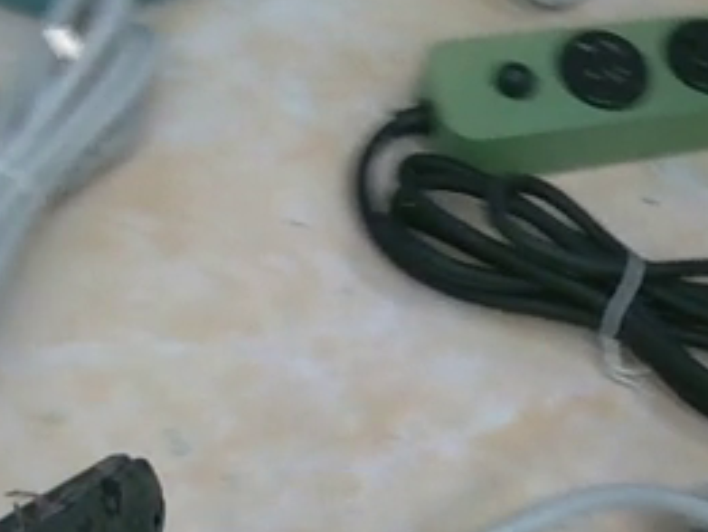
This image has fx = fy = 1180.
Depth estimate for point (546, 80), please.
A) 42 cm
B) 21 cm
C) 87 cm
A
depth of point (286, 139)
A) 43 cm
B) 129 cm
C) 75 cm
A
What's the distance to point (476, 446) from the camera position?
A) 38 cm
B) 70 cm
A
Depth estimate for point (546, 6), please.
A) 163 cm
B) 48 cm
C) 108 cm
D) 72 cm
B
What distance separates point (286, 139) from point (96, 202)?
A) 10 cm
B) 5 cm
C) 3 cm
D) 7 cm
D
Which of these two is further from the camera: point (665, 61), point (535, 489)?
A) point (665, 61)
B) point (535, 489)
A
